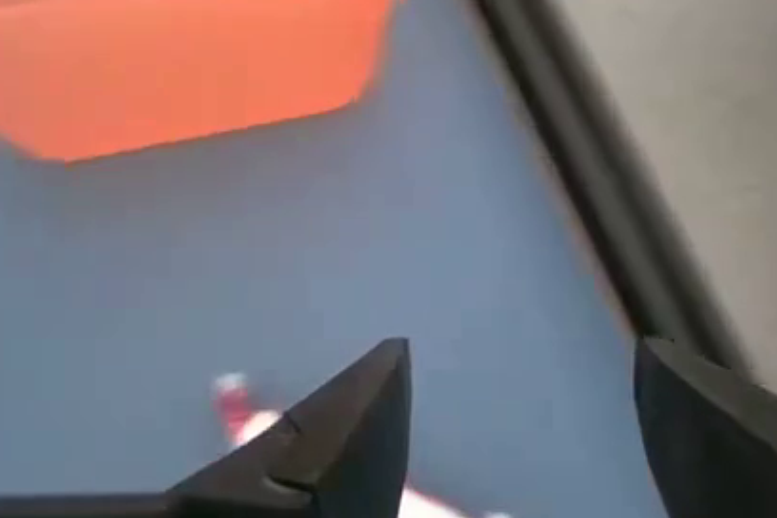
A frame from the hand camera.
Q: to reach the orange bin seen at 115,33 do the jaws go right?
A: Nope
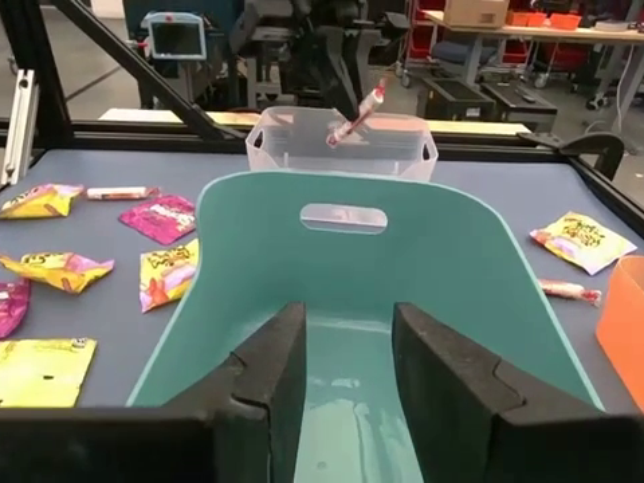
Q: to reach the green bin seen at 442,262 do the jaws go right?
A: Yep
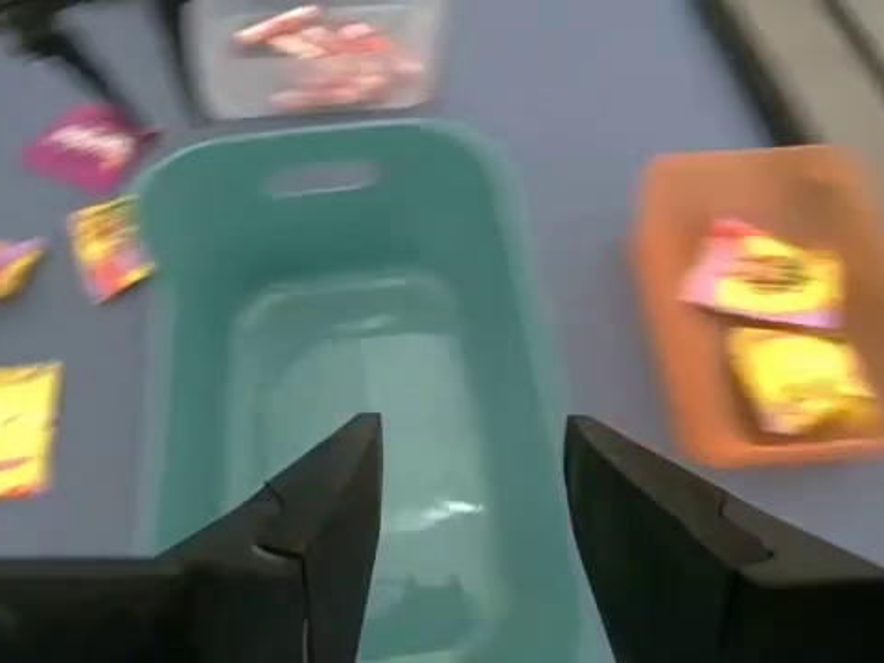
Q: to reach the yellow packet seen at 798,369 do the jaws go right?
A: Yep
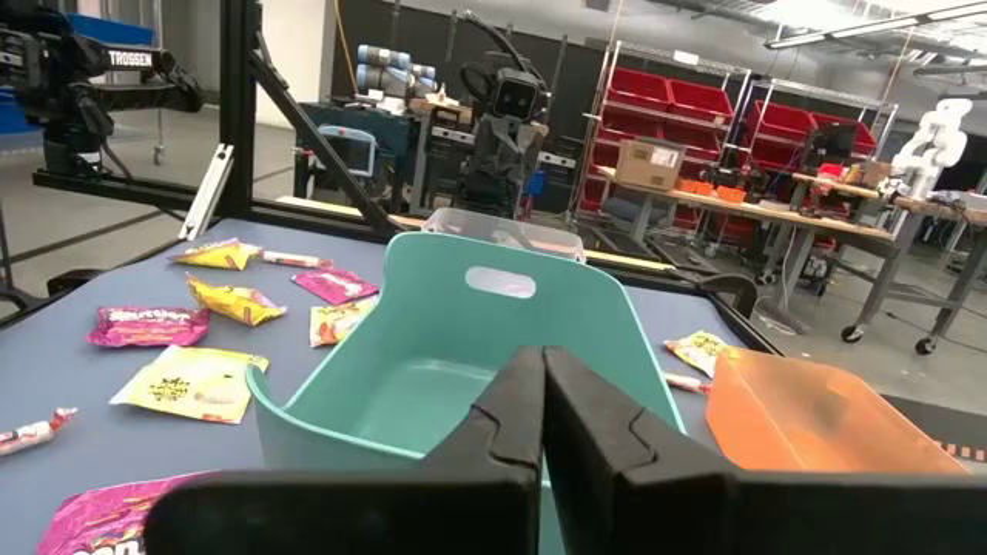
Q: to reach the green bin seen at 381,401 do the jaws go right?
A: Nope
